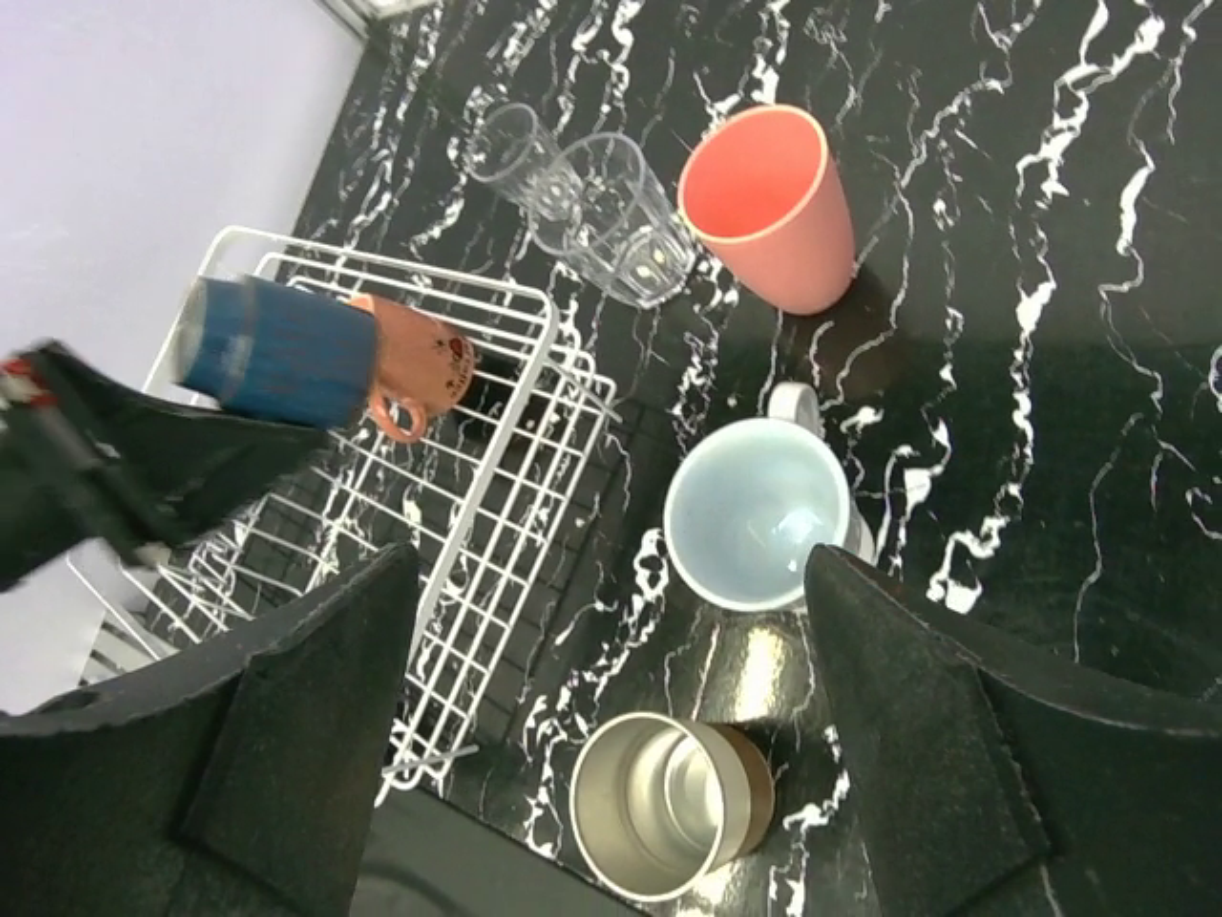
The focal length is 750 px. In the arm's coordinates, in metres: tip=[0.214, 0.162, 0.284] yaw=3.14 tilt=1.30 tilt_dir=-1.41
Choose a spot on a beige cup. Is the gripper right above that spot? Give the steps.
Beige cup: at (673, 797)
Spot straight below the gripper: (904, 681)
Gap right in the picture ≈ -0.123 m
Gap up in the picture ≈ -0.052 m
Picture right, in the arm's axes = (cos(yaw), sin(yaw)) = (cos(3.14), sin(3.14)) = (-1.000, 0.002)
Picture up, in the arm's axes = (-sin(yaw), cos(yaw)) = (-0.002, -1.000)
Move = gap right × picture right + gap up × picture up = -0.123 × (-1.000, 0.002) + (-0.052) × (-0.002, -1.000) = (0.123, 0.052) m
Target = tip + move = (0.214, 0.162) + (0.123, 0.052) = (0.337, 0.214) m
Distance to move = √(0.123² + 0.052²) = 0.134 m
Lined up (within 0.02 m)? 0.134 ≥ 0.02, so no
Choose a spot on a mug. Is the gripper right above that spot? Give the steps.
Mug: at (757, 495)
Spot straight below the gripper: (904, 681)
Gap right in the picture ≈ -0.048 m
Gap up in the picture ≈ 0.090 m
Picture right, in the arm's axes = (cos(yaw), sin(yaw)) = (cos(3.14), sin(3.14)) = (-1.000, 0.002)
Picture up, in the arm's axes = (-sin(yaw), cos(yaw)) = (-0.002, -1.000)
Move = gap right × picture right + gap up × picture up = -0.048 × (-1.000, 0.002) + 0.090 × (-0.002, -1.000) = (0.048, -0.090) m
Target = tip + move = (0.214, 0.162) + (0.048, -0.090) = (0.262, 0.072) m
Distance to move = √(0.048² + (-0.090)²) = 0.102 m
Lined up (within 0.02 m)? 0.102 ≥ 0.02, so no
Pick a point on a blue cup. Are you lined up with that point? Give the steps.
Blue cup: at (277, 352)
Spot straight below the gripper: (904, 681)
Gap right in the picture ≈ -0.205 m
Gap up in the picture ≈ 0.138 m
Picture right, in the arm's axes = (cos(yaw), sin(yaw)) = (cos(3.14), sin(3.14)) = (-1.000, 0.002)
Picture up, in the arm's axes = (-sin(yaw), cos(yaw)) = (-0.002, -1.000)
Move = gap right × picture right + gap up × picture up = -0.205 × (-1.000, 0.002) + 0.138 × (-0.002, -1.000) = (0.205, -0.138) m
Target = tip + move = (0.214, 0.162) + (0.205, -0.138) = (0.419, 0.024) m
Distance to move = √(0.205² + (-0.138)²) = 0.247 m
Lined up (within 0.02 m)? 0.247 ≥ 0.02, so no
